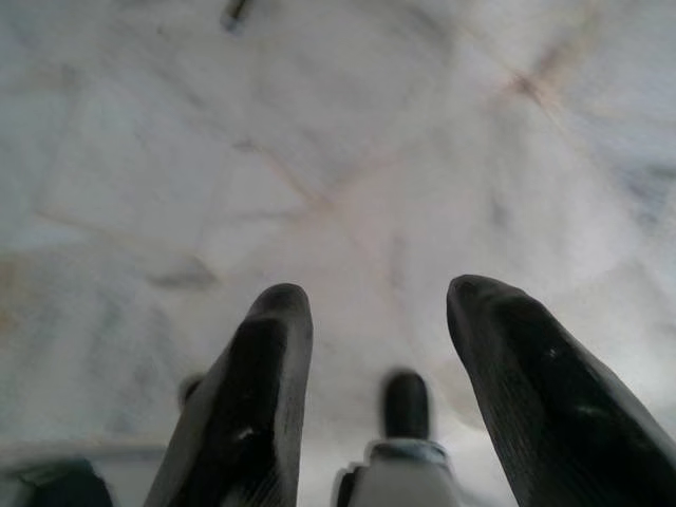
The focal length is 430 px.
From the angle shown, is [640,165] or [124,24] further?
[124,24]

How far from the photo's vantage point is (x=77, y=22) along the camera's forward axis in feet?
2.802

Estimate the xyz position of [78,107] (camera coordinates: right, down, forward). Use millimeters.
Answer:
(-508, -286, 833)

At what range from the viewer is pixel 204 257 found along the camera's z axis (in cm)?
74.3

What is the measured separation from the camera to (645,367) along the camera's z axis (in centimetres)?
58.7

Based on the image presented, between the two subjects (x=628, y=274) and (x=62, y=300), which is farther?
(x=62, y=300)

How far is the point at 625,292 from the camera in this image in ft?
1.984

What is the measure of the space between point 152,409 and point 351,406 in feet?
1.062

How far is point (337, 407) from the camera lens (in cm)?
64.1

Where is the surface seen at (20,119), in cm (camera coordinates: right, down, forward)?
(-63.1, -26.5, 84.7)

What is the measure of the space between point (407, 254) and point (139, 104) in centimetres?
58.9

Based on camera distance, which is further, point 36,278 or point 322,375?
point 36,278

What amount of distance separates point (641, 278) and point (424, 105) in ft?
1.362

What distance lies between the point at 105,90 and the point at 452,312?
0.929 metres

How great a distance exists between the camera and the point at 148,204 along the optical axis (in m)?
0.795

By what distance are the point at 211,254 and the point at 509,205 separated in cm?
49.4

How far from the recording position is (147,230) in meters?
0.788

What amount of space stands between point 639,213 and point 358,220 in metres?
0.411

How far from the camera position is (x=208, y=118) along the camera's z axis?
0.798 metres

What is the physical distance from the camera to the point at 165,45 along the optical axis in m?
0.826

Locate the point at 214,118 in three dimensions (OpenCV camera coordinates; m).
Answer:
(-0.229, -0.250, 0.796)
